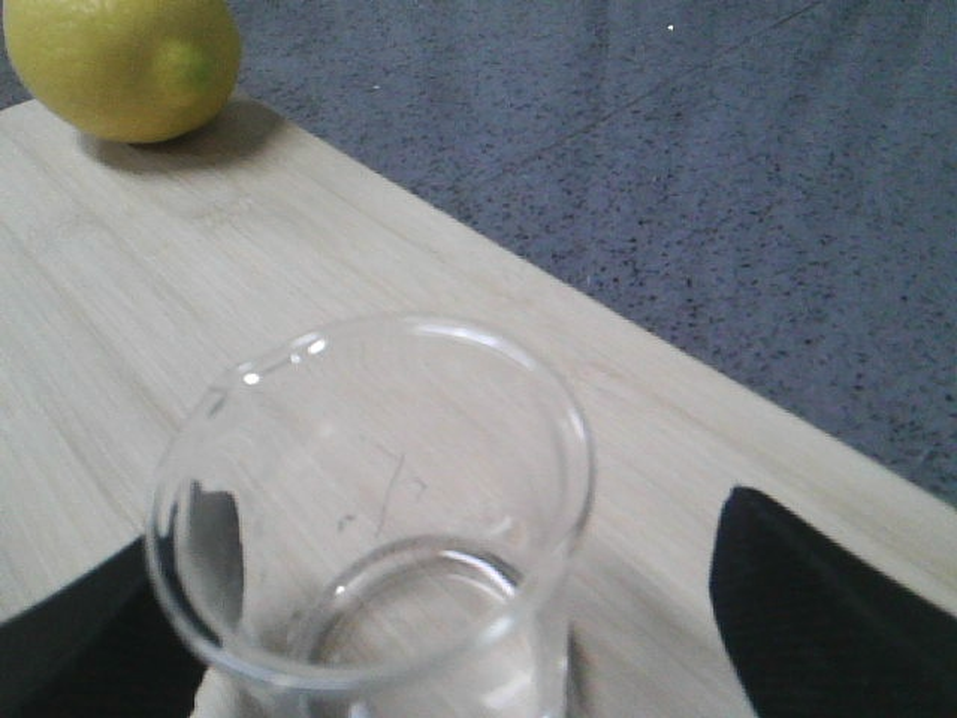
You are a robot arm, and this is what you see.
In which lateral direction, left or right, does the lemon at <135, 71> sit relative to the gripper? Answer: Left.
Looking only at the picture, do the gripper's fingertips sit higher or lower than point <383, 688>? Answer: Higher.
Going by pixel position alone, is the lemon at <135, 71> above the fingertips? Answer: Yes.
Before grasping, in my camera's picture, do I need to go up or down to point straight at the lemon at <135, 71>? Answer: Up.
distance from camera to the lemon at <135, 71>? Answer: About 22.0 cm.
